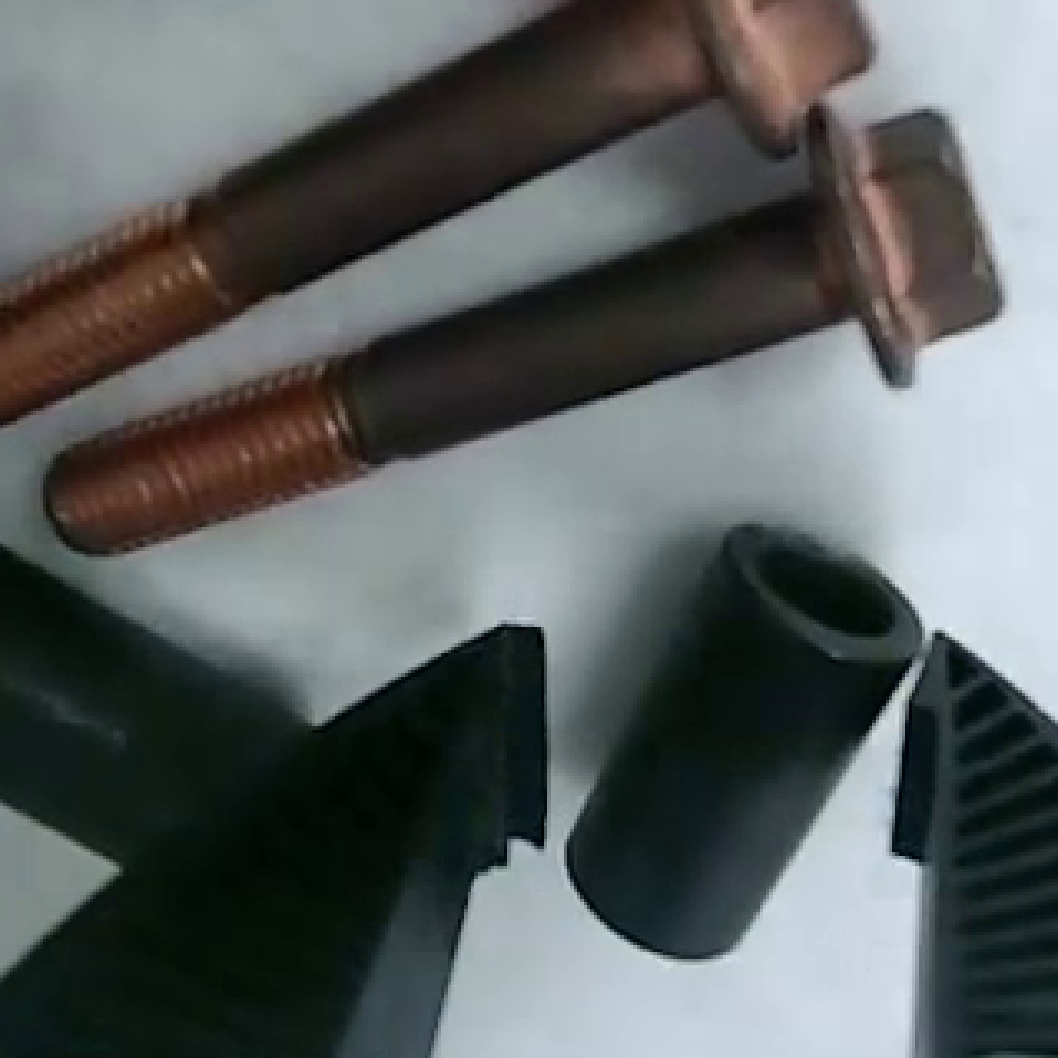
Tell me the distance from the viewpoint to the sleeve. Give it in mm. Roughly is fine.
114
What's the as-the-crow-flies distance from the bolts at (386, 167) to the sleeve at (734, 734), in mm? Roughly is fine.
49
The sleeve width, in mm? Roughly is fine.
16
